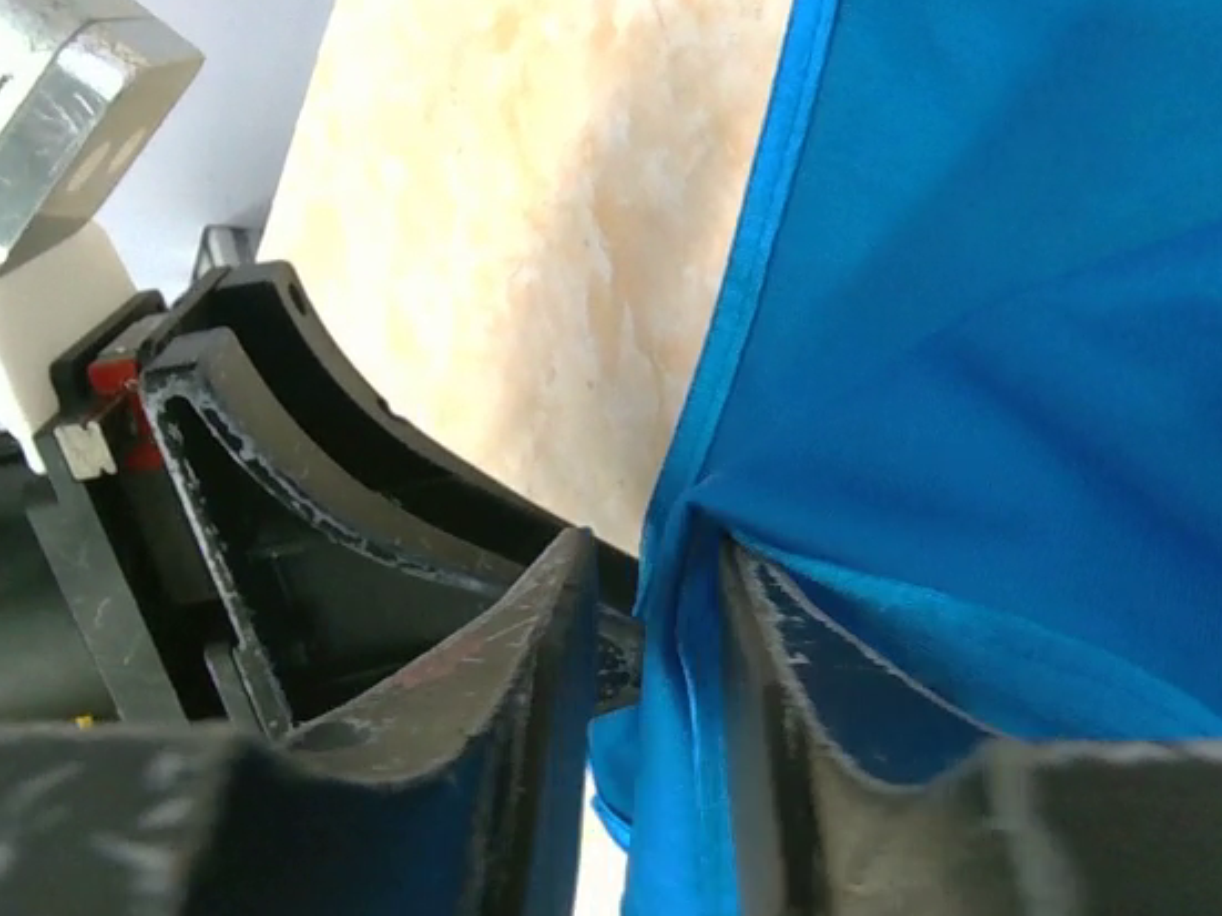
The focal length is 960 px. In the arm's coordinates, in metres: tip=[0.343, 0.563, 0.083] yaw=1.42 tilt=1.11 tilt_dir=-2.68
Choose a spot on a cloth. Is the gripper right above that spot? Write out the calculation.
Cloth: pixel (1156, 404)
Going straight down, the gripper lands at: (817, 518)
Gap right in the picture ≈ 0.053 m
Gap up in the picture ≈ 0.022 m
Picture right, in the arm's axes = (cos(yaw), sin(yaw)) = (cos(1.42), sin(1.42)) = (0.150, 0.989)
Picture up, in the arm's axes = (-sin(yaw), cos(yaw)) = (-0.989, 0.150)
Move = gap right · picture right + gap up · picture up = 0.053 · (0.150, 0.989) + 0.022 · (-0.989, 0.150) = (-0.014, 0.056) m
New position = tip + move = (0.343, 0.563) + (-0.014, 0.056) = (0.329, 0.619) m
Length of the move = √((-0.014)² + 0.056²) = 0.058 m
Lined up (within 0.02 m)? 0.058 ≥ 0.02, so no
